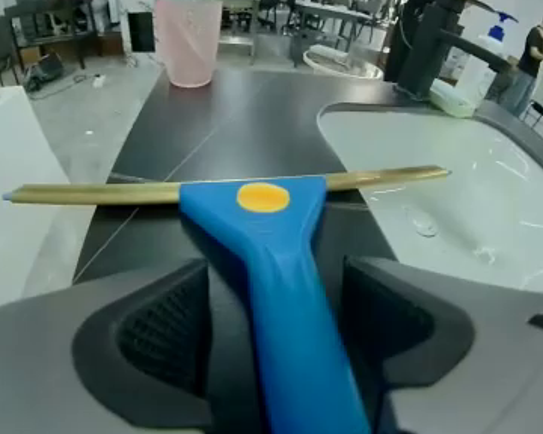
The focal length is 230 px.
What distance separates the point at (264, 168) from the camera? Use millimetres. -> about 193 mm
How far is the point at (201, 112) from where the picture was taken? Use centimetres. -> about 22.6 cm
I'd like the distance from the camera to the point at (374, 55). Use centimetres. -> about 283.6 cm
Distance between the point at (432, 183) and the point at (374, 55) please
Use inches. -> about 154.4 in
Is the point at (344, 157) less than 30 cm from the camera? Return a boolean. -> true
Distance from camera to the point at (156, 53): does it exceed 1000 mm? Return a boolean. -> true
